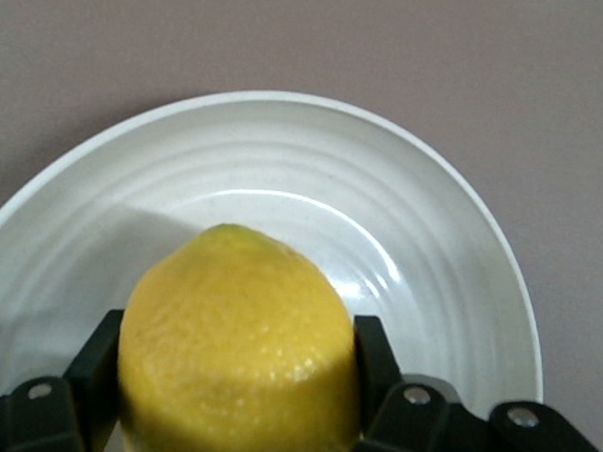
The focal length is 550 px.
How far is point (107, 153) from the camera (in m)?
0.15
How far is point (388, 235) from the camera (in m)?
0.19
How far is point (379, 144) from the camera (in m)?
0.18
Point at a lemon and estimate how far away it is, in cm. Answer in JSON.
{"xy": [237, 364], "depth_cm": 11.9}
